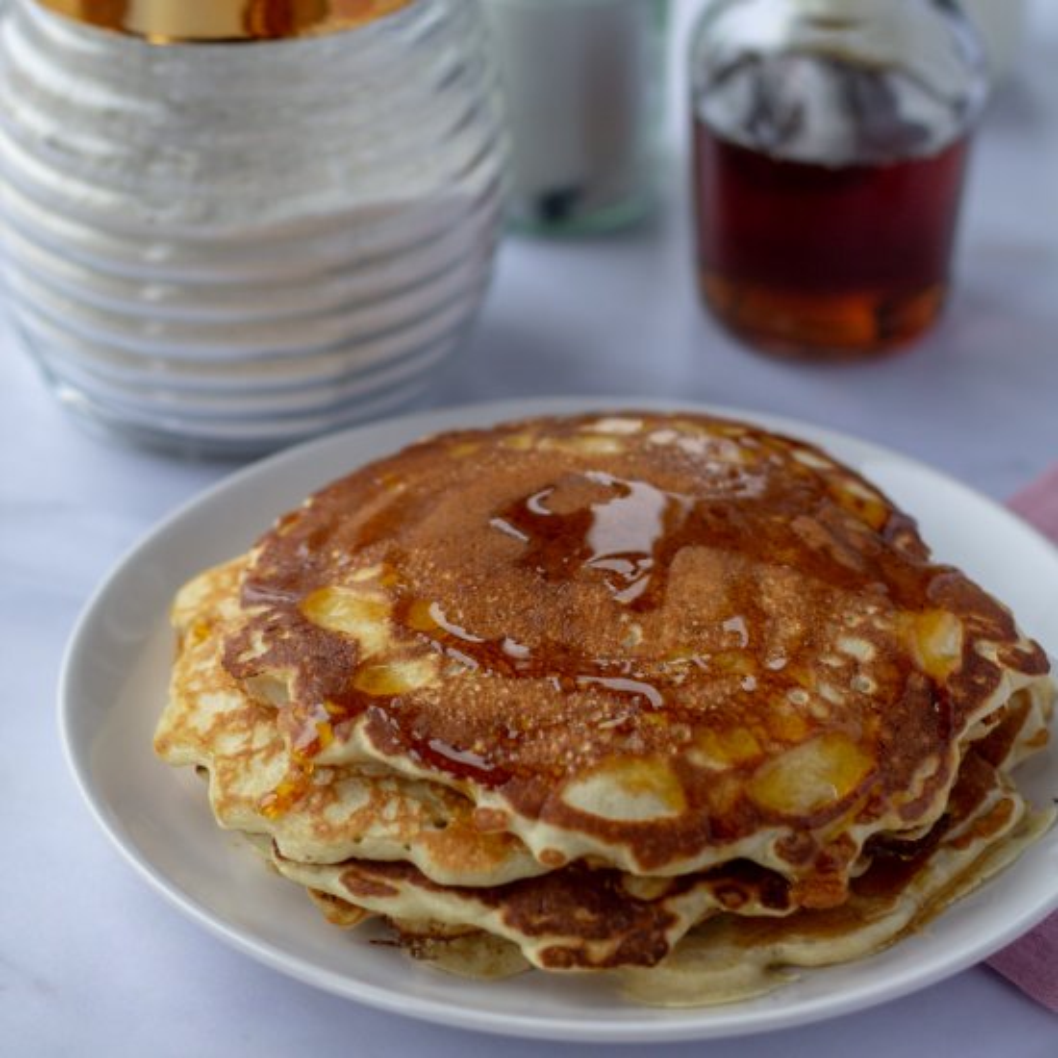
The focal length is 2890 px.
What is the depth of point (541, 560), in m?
0.55
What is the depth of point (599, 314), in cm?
77.1
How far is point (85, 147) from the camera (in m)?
0.64
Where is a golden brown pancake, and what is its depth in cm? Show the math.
Position in the image: (324, 791)
Opposite edges: (174, 672), (493, 883)
Size in pixels = √((493 - 174)² + (883 - 672)²) = 382 px
Real size ≈ 6.9 cm
Depth = focal length × real size / size in pixels = 2890 × 6.9 / 382 = 52.2 cm
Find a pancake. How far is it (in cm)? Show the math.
Position in the image: (691, 903)
Opposite edges: (293, 880), (1049, 822)
Size in pixels = √((1049 - 293)² + (880 - 822)²) = 758 px
Real size ≈ 13.4 cm
Depth = focal length × real size / size in pixels = 2890 × 13.4 / 758 = 51.1 cm
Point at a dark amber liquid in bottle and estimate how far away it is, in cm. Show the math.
Position in the image: (824, 247)
Opposite edges: (699, 237), (951, 254)
Size in pixels = √((951 - 699)² + (254 - 237)²) = 253 px
Real size ≈ 6.3 cm
Depth = focal length × real size / size in pixels = 2890 × 6.3 / 253 = 72.0 cm
